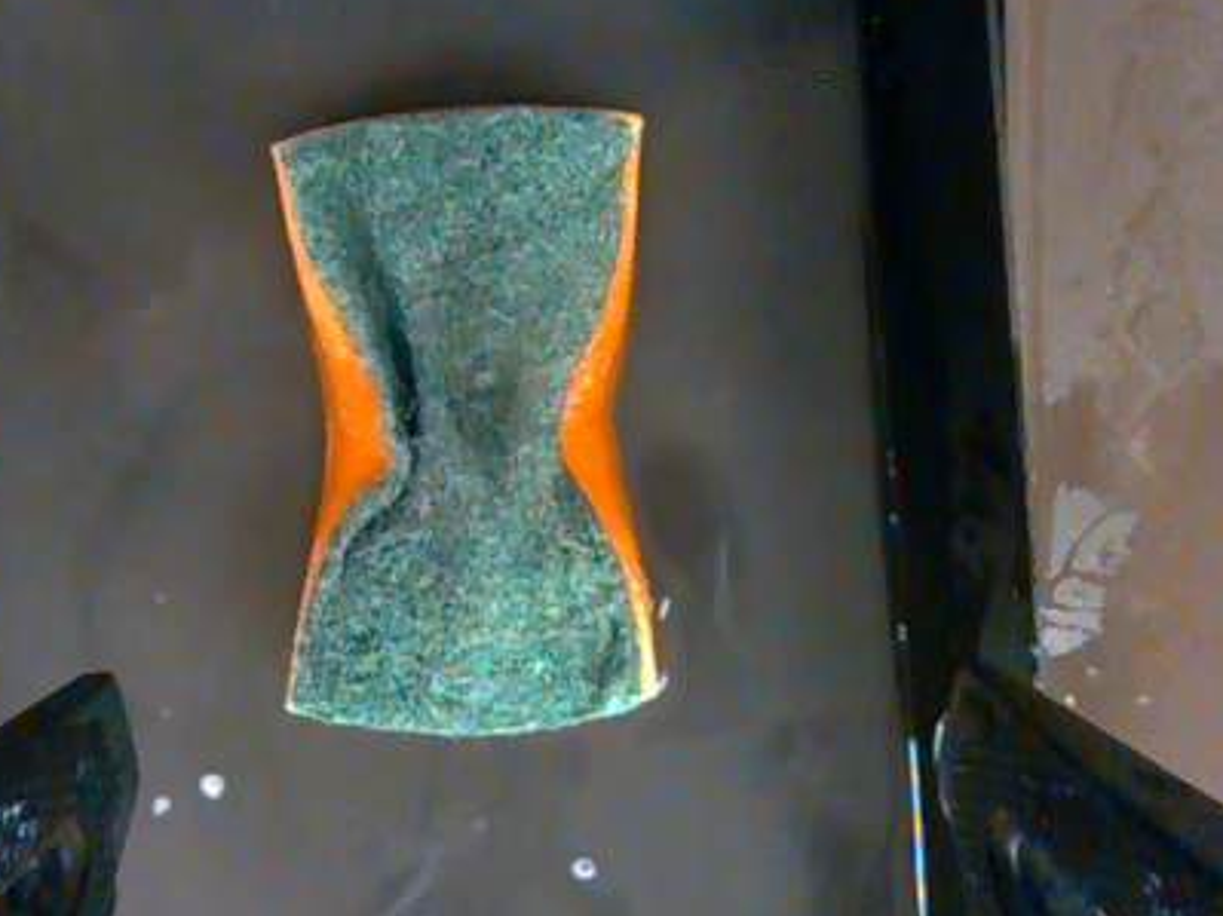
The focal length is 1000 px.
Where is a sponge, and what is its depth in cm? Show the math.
Pixel: (476, 418)
Edges: (460, 109), (474, 737)
Apparent size = √((474 − 460)² + (737 − 109)²) = 628 px
True size ≈ 8.9 cm
Distance = focal length × true size / apparent size = 1000 × 8.9 / 628 = 14.2 cm
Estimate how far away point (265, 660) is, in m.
0.164
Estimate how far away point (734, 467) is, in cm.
16.6
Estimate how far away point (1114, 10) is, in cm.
17.0
